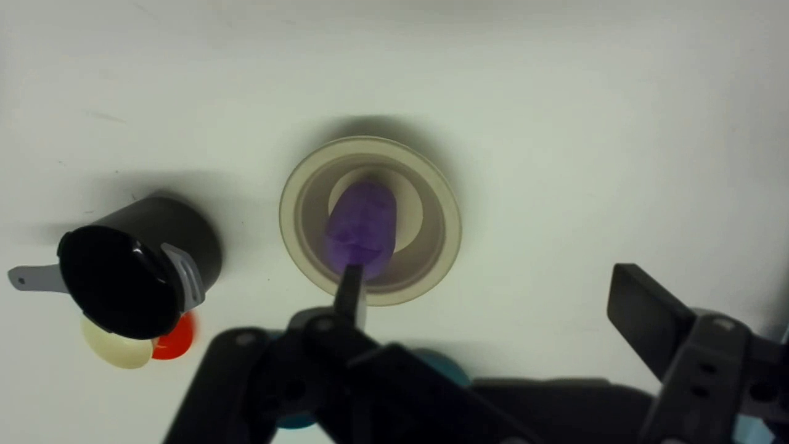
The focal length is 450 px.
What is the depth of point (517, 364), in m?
0.460
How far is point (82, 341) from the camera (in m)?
0.526
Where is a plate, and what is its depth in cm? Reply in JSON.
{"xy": [454, 222], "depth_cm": 37.4}
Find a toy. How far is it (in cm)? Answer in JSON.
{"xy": [363, 226], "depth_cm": 33.7}
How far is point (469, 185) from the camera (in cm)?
38.6
